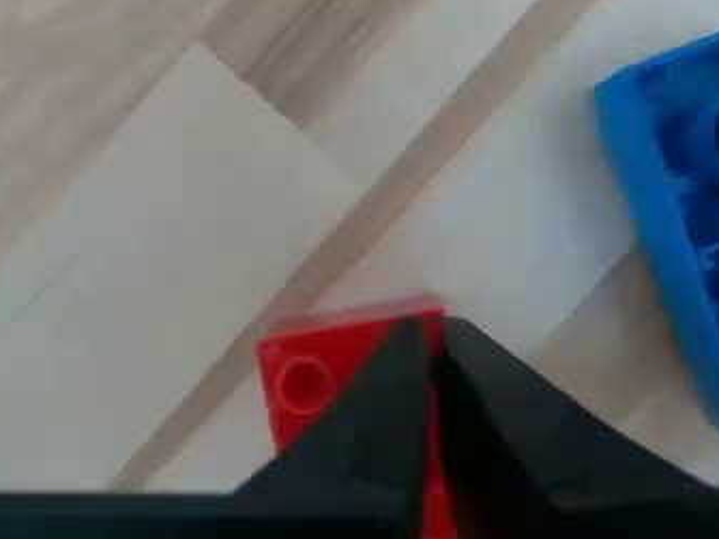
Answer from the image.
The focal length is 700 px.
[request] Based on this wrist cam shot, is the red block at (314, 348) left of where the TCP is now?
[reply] yep
